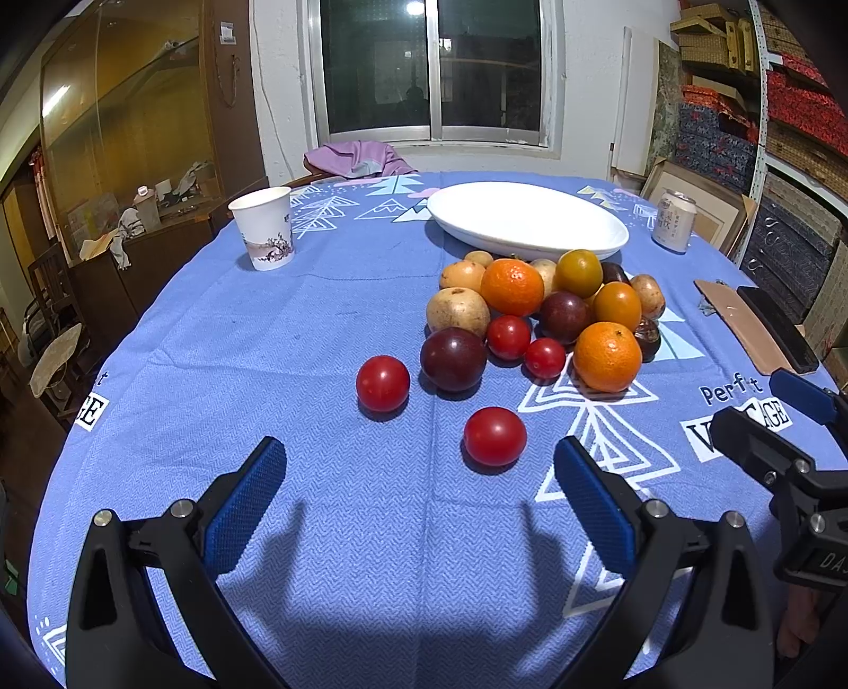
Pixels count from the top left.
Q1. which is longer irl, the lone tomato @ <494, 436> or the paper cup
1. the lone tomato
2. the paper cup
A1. 2

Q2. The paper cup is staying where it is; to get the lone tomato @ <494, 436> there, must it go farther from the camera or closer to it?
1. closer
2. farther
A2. 2

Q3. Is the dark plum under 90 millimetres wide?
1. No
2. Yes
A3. 2

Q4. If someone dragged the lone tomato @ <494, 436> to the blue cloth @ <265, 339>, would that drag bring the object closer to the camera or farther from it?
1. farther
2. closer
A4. 1

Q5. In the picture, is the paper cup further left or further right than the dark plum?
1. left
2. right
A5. 1

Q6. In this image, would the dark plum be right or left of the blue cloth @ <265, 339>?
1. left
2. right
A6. 2

